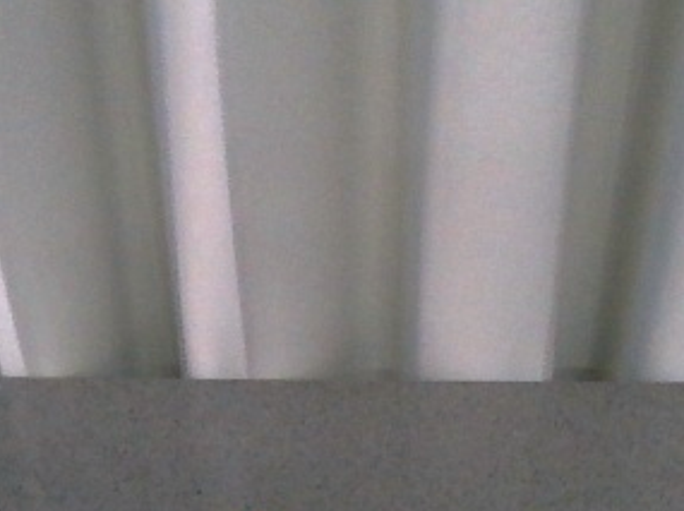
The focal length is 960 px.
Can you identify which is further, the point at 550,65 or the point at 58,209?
the point at 58,209

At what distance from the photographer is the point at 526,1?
53.0 centimetres

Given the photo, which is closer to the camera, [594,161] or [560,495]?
[560,495]

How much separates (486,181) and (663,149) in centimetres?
11.6

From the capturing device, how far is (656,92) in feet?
1.96

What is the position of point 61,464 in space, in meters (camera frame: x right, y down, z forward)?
(-0.169, 0.126, 0.564)

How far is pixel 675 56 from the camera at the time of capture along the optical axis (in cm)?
57.9

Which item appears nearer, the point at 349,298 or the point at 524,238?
the point at 524,238

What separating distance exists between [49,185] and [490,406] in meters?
0.32

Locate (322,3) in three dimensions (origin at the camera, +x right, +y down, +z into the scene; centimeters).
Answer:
(-1.1, -14.2, 55.1)

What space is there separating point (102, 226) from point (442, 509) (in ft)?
0.95

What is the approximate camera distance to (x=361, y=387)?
2.114ft

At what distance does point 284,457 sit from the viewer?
1.881 ft

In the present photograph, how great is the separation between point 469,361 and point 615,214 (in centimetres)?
13.7

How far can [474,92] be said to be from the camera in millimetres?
561

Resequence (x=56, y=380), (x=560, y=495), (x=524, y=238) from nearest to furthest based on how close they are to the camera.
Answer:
1. (x=560, y=495)
2. (x=524, y=238)
3. (x=56, y=380)

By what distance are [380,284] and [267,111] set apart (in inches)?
6.12

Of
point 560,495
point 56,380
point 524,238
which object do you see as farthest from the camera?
point 56,380

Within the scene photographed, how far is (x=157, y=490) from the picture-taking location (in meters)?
0.54

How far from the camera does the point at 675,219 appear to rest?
60.7 centimetres

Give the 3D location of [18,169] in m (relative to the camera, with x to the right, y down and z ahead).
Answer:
(-0.198, -0.053, 0.581)

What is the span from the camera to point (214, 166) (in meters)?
0.57

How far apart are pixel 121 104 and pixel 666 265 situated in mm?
362
